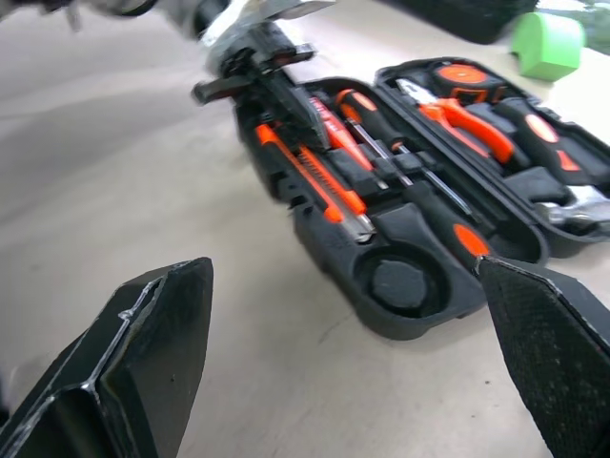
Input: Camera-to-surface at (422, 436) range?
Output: 0.19 metres
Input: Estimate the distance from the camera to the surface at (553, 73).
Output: 0.43 metres
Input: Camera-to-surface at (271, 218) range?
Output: 0.27 metres
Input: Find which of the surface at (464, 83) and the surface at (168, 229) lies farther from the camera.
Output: The surface at (464, 83)
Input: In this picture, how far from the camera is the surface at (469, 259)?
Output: 0.23 metres
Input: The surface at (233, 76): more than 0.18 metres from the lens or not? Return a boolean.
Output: True
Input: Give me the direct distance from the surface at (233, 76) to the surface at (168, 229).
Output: 0.13 metres
